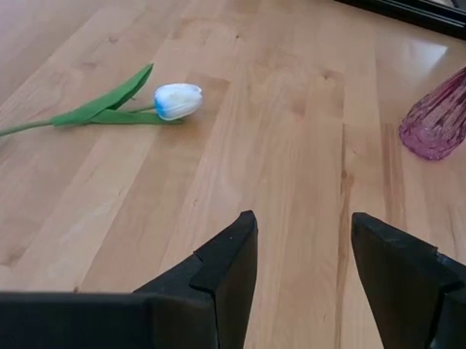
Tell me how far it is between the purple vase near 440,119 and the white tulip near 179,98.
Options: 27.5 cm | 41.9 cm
27.5 cm
